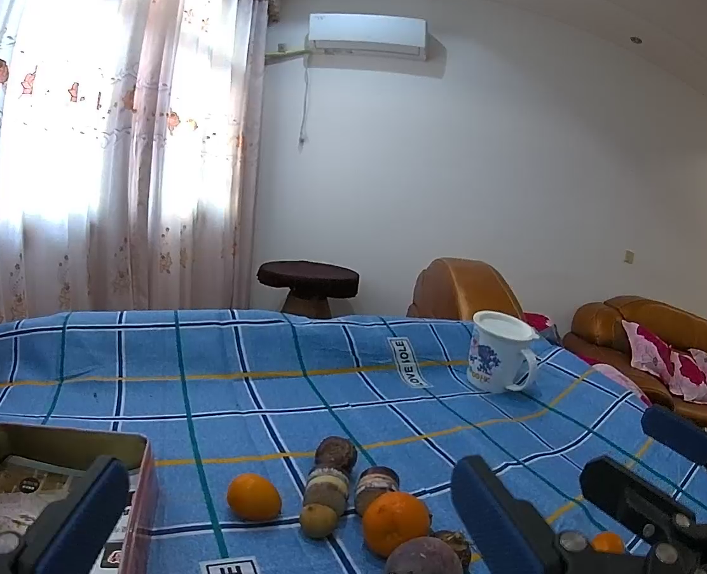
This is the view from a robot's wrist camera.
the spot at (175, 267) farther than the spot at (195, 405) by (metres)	1.37
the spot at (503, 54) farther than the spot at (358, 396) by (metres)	1.85
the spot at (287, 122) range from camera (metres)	2.55
